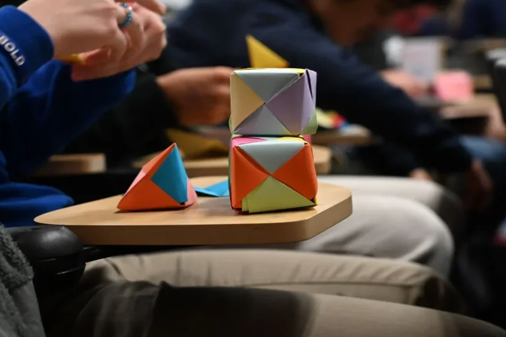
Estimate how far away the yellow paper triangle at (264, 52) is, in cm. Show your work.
Opposite edges: (245, 36), (288, 67)
Physical size: about 7.1 cm
Size in the image = sqrt((288 - 245)^2 + (67 - 36)^2) = 53 px
Focal length: about 690 px
Depth = focal length * physical size / size in the image = 690 * 7.1 / 53 = 92.4 cm
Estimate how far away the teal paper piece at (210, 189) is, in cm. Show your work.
Opposite edges: (196, 192), (228, 185)
Physical size: about 4.0 cm
Size in the image = sqrt((228 - 196)^2 + (192 - 185)^2) = 33 px
Depth = focal length * physical size / size in the image = 690 * 4.0 / 33 = 83.6 cm
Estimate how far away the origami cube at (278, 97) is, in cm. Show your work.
Opposite edges: (230, 101), (316, 101)
Physical size: about 9.0 cm
Size in the image = 316 - 230 = 86 px
Depth = focal length * physical size / size in the image = 690 * 9.0 / 86 = 72.2 cm
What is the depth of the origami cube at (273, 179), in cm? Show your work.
Opposite edges: (228, 175), (316, 175)
Physical size: about 8.8 cm
Size in the image = 316 - 228 = 88 px
Depth = focal length * physical size / size in the image = 690 * 8.8 / 88 = 69.0 cm
